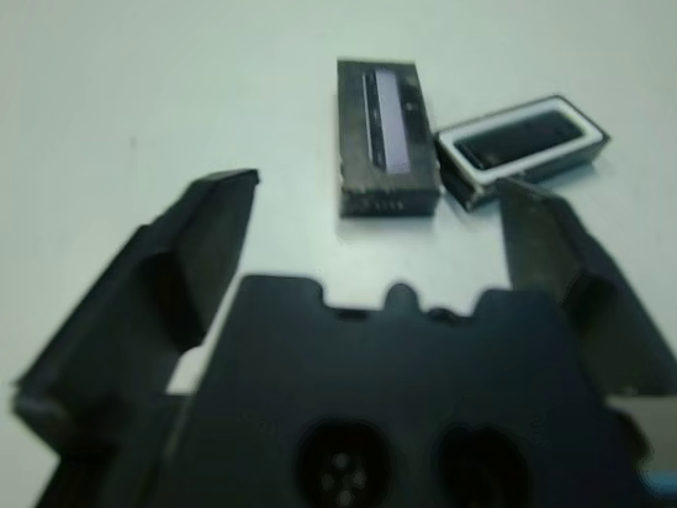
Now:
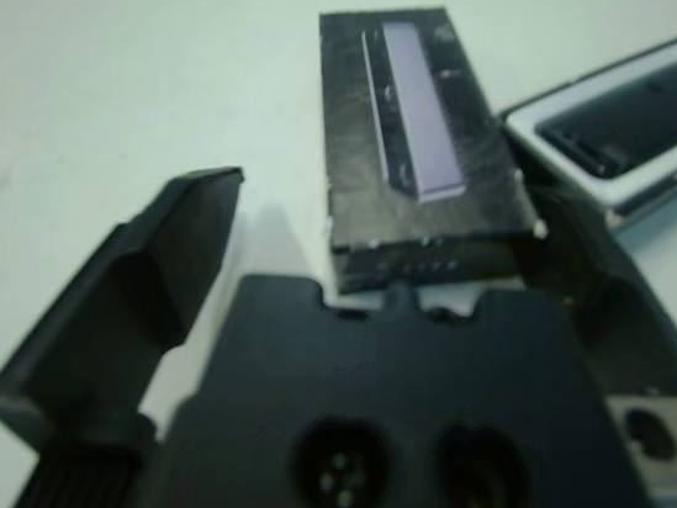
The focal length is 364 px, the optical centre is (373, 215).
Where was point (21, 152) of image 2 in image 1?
[173, 142]
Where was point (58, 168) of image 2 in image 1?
[197, 153]
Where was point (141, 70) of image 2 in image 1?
[234, 104]
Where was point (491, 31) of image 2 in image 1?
[434, 101]
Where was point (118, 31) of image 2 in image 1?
[217, 76]
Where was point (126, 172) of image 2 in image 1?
[234, 159]
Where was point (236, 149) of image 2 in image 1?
[291, 153]
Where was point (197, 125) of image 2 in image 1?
[269, 138]
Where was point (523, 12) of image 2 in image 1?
[454, 91]
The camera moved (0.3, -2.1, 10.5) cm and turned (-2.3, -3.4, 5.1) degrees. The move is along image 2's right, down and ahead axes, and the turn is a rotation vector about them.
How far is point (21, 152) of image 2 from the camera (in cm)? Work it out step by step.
Match in image 1: (173, 142)
Lens distortion: small
Without the rotation = (173, 142) rotated by (2.3, 3.4, -5.1) degrees = (193, 146)
Shift in x = 193 − 21 = 172 px
Pixels from centre = 193 − 373 = -180 px
Depth = (focal length × move right − pixels from centre × move ahead) ÷ shift = (364 × 0.3 − (-180) × 10.5) ÷ 172 = (109.2 − (-1890)) ÷ 172 = 1999.2 ÷ 172 = 11.6 cm
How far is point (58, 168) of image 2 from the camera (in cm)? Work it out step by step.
Match in image 1: (197, 153)
Lens distortion: small
Without the rotation = (197, 153) rotated by (2.3, 3.4, -5.1) degrees = (217, 154)
Shift in x = 217 − 58 = 159 px
Pixels from centre = 217 − 373 = -156 px
Depth = (focal length × move right − pixels from centre × move ahead) ÷ shift = (364 × 0.3 − (-156) × 10.5) ÷ 159 = (109.2 − (-1638)) ÷ 159 = 1747.2 ÷ 159 = 11.0 cm
